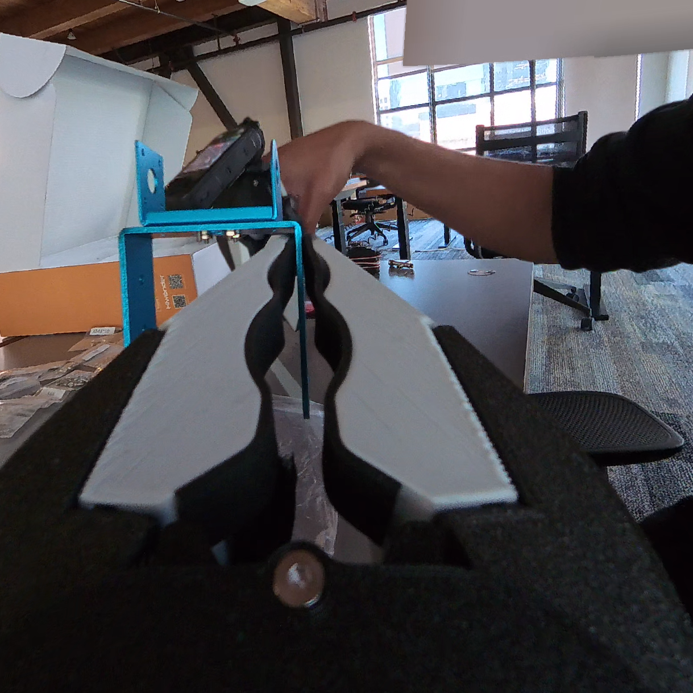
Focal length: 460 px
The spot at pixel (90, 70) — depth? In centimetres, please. 55.5 centimetres
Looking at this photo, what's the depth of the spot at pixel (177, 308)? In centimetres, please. 52.4 centimetres
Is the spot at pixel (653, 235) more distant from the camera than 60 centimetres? no
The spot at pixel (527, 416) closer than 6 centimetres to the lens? no
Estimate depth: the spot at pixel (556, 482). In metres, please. 0.072 metres
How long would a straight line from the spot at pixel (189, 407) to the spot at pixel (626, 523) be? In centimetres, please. 6.5 centimetres
